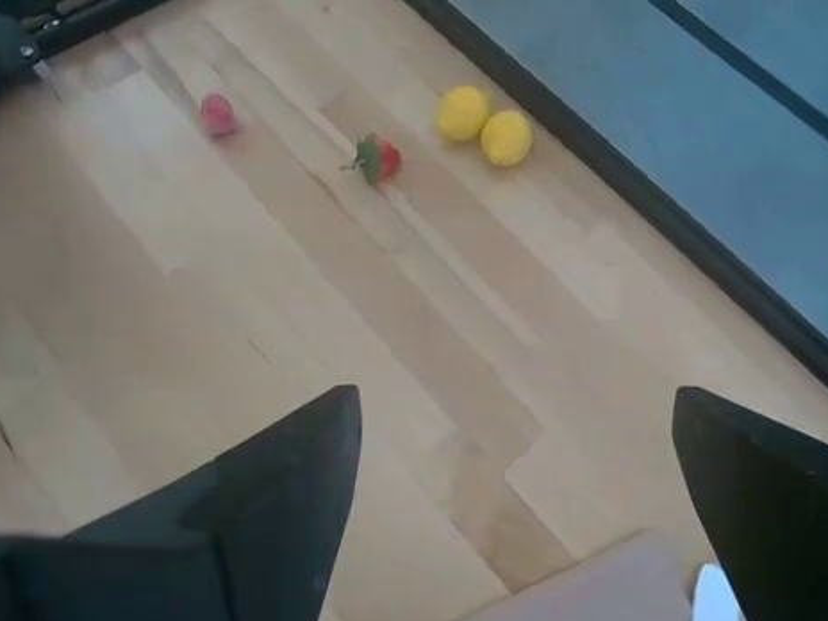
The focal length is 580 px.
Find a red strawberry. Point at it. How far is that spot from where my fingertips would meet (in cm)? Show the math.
Where the fingertips would meet: at (532, 418), depth ≈ 10.9 cm
Red strawberry: at (379, 157), depth ≈ 47.9 cm
Ahead = object depth − fingertip depth = 47.9 − 10.9 = 37.0 cm
Right of the fingertips ≈ -9.1 cm
Down from the fingertips ≈ -15.3 cm
Total distance = √(ahead² + right² + down²) = √(37.0² + (-9.1)² + (-15.3)²) = 41.1 cm
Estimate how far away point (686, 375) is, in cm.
45.0
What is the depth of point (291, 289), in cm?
45.3
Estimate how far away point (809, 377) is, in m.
0.45
